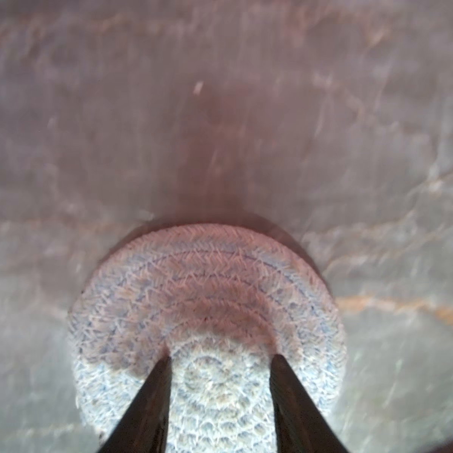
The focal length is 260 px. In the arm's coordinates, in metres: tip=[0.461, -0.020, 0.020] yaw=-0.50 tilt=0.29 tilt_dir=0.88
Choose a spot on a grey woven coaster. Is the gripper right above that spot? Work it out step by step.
Grey woven coaster: at (205, 299)
Where the gripper would land: (219, 369)
Error right in the picture ≈ -0.004 m
Error up in the picture ≈ 0.026 m
Picture right, in the arm's axes = (cos(yaw), sin(yaw)) = (cos(-0.50), sin(-0.50)) = (0.878, -0.479)
Picture up, in the arm's axes = (-sin(yaw), cos(yaw)) = (0.479, 0.878)
Move = error right * picture right + error up * picture up = -0.004 * (0.878, -0.479) + 0.026 * (0.479, 0.878) = (0.009, 0.025) m
Target = tip + move = (0.461, -0.020) + (0.009, 0.025) = (0.470, 0.005) m
Length of the move = sqrt(0.009^2 + 0.025^2) = 0.027 m
Lined up (within 0.02 m)? 0.027 >= 0.02, so no
